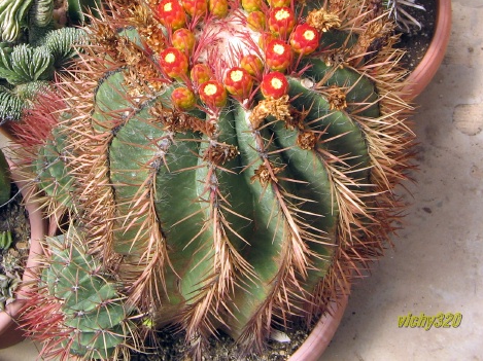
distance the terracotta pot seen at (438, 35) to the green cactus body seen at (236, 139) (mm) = 439
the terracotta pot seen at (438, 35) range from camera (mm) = 1004
